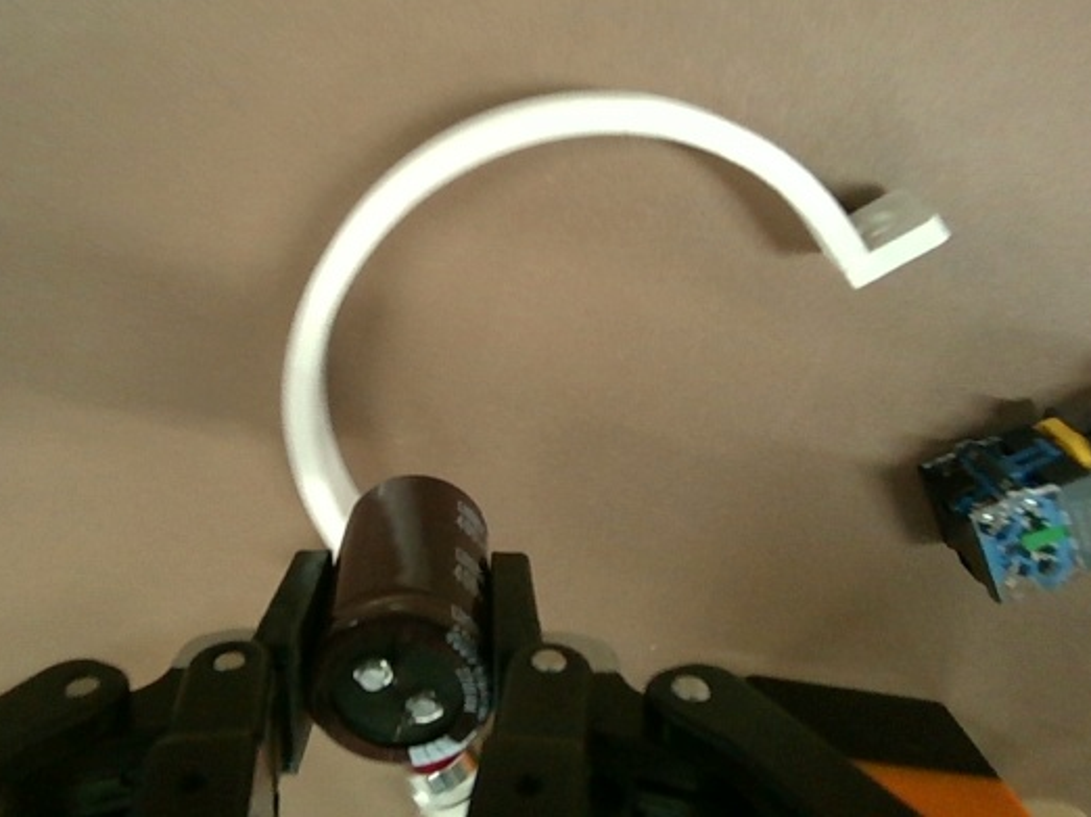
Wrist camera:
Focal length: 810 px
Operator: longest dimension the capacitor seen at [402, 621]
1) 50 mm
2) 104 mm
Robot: 1
